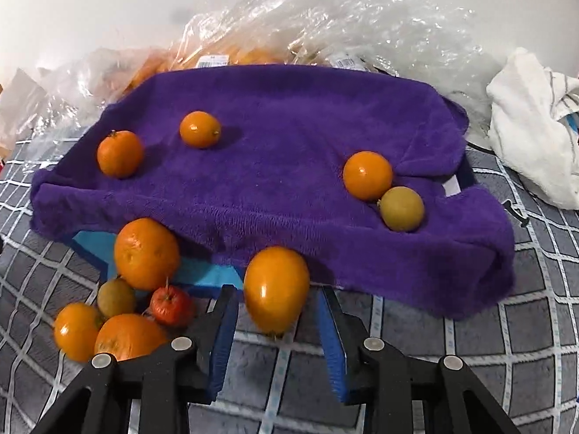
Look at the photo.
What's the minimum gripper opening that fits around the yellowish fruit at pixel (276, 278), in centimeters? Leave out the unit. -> 2.9
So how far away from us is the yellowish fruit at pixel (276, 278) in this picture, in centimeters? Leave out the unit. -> 11.4
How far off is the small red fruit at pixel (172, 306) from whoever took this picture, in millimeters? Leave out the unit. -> 122
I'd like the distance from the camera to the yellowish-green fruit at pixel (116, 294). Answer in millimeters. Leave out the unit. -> 125
